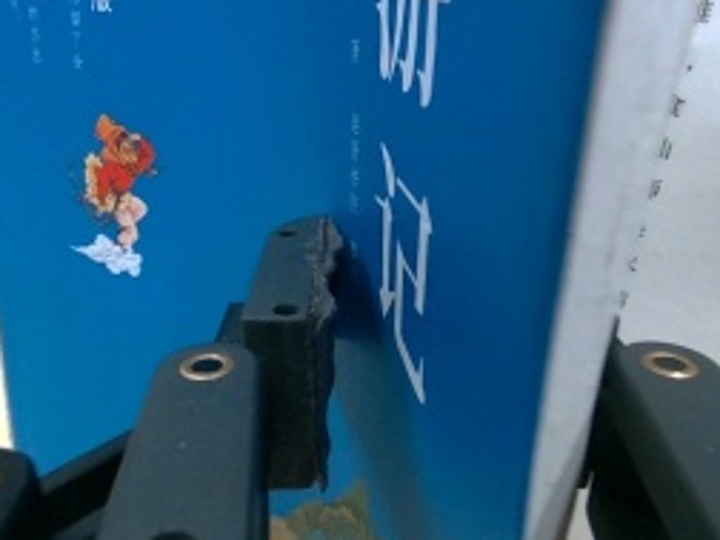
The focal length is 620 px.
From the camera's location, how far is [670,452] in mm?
61

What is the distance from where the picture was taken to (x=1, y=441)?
0.247 m

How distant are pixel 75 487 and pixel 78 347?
11.2 centimetres

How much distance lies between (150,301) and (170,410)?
102mm

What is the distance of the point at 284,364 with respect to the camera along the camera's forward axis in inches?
3.27

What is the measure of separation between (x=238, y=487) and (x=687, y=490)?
1.64 inches

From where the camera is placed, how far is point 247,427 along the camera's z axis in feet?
0.215

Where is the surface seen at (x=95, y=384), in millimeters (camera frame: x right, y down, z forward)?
(-73, 32, 171)

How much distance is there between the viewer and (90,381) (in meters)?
0.171

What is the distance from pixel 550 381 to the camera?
62 mm

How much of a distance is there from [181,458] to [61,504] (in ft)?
0.061

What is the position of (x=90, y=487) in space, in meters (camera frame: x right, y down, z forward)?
(-0.031, 0.025, 0.071)

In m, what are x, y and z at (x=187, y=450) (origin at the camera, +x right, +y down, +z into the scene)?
(-0.017, 0.018, 0.062)

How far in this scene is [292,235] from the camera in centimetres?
11.4

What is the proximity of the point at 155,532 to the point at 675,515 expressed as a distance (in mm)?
48

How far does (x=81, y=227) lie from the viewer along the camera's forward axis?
0.165m

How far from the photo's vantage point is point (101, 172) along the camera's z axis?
15.8 centimetres
